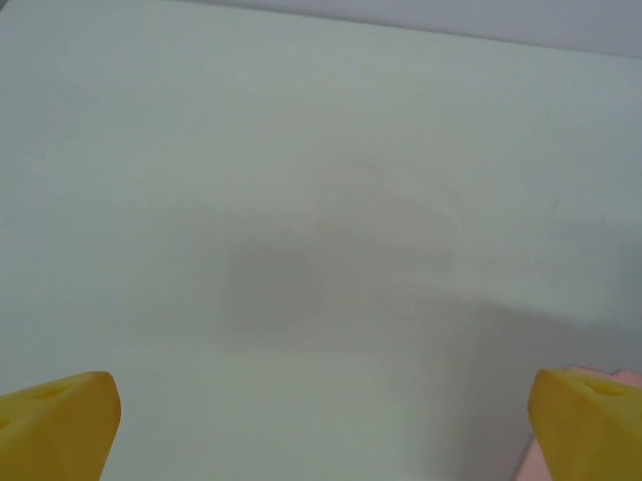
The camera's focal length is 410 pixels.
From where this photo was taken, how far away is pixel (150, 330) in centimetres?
26.4cm

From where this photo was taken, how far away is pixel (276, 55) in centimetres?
40.9cm

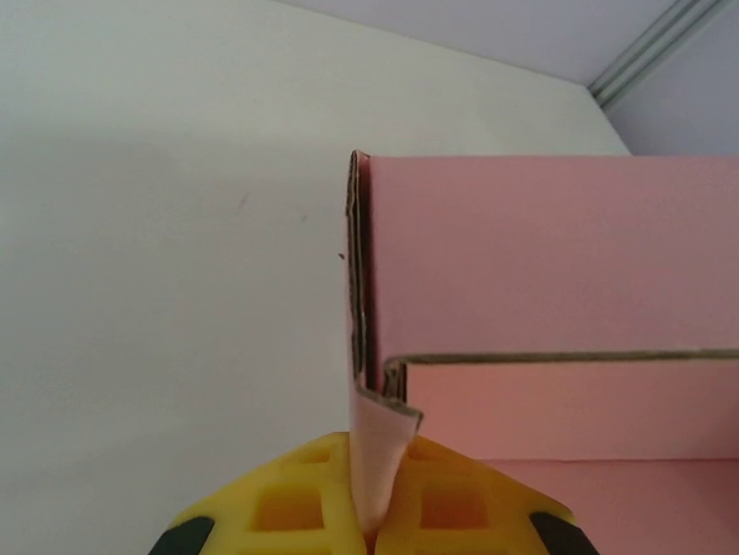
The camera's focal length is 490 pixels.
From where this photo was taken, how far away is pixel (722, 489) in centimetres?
12.2cm

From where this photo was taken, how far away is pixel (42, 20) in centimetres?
29.6cm

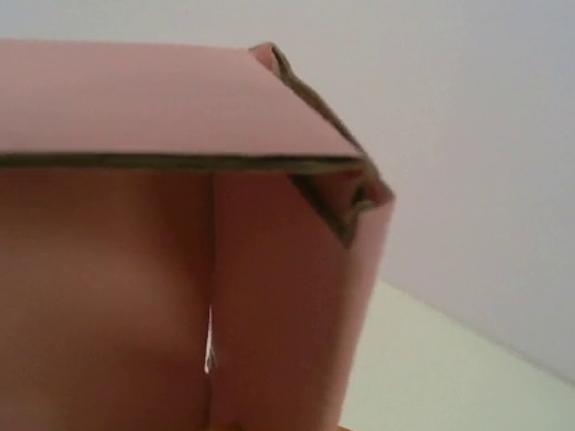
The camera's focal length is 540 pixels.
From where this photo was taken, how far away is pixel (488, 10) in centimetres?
34.6cm

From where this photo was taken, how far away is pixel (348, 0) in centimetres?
35.6cm

